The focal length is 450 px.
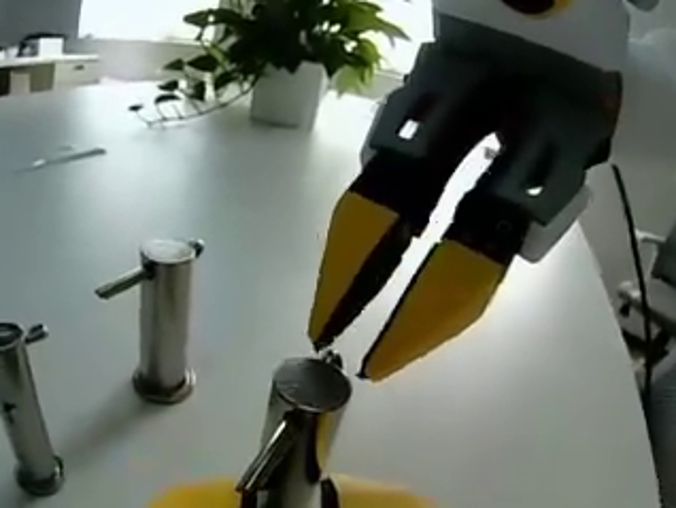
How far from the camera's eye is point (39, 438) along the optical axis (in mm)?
105

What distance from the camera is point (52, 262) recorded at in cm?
23.9

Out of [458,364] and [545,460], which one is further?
[458,364]

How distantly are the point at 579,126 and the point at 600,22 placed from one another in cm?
4.2

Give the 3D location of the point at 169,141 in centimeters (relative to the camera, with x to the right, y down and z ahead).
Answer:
(-22.4, -15.5, 56.5)

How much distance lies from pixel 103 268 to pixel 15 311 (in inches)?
2.59

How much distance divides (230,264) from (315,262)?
0.063 metres

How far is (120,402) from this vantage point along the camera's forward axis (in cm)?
16.2

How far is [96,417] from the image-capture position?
150 mm

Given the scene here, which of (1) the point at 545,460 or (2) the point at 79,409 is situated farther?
(1) the point at 545,460

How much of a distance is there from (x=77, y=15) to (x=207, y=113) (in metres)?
3.796

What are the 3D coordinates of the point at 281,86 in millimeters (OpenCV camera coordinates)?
(-94, -303, 767)

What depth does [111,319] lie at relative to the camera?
207 mm

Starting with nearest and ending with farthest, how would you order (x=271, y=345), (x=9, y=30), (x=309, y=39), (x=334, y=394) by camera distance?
(x=334, y=394) → (x=271, y=345) → (x=309, y=39) → (x=9, y=30)

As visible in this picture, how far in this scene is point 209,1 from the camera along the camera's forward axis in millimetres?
2757

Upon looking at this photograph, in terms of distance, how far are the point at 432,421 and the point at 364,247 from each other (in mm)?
106

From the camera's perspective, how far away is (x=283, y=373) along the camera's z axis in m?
0.107

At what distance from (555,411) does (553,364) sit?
0.167 ft

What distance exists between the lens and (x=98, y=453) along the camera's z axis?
136mm

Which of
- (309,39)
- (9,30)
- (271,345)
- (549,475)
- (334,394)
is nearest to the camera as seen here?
(334,394)

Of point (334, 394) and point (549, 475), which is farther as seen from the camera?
point (549, 475)

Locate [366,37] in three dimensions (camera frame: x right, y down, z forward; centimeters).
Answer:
(6.8, -43.5, 83.3)

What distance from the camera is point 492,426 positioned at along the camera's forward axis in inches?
7.99
